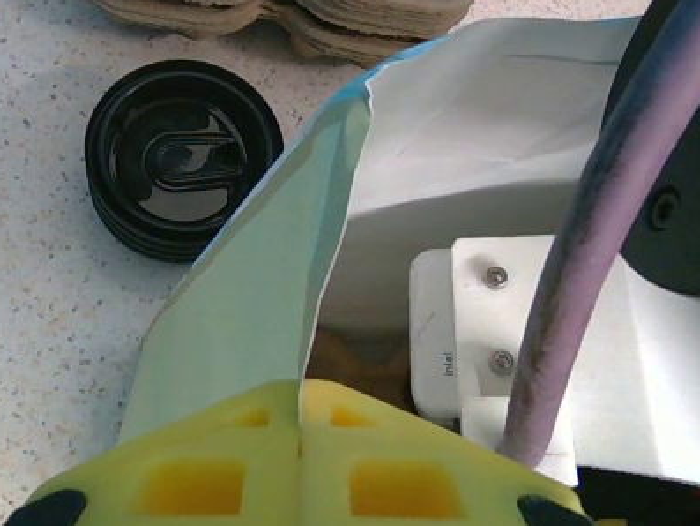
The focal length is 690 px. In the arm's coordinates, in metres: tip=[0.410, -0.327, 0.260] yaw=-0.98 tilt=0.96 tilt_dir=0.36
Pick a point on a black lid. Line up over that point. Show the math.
Black lid: at (182, 136)
Going straight down, the gripper lands at: (129, 471)
Offset right in the image: about 0.005 m
Offset up in the image: about 0.147 m
Image right, in the arm's axes = (cos(yaw), sin(yaw)) = (cos(-0.98), sin(-0.98)) = (0.557, -0.830)
Image up, in the arm's axes = (-sin(yaw), cos(yaw)) = (0.830, 0.557)
Move = offset right * image right + offset up * image up = 0.005 * (0.557, -0.830) + 0.147 * (0.830, 0.557) = (0.125, 0.078) m
Goal = tip + move = (0.410, -0.327) + (0.125, 0.078) = (0.535, -0.249) m
Distance to move = sqrt(0.125^2 + 0.078^2) = 0.147 m
Lined up before moving (within 0.02 m)? 0.147 >= 0.02, so no
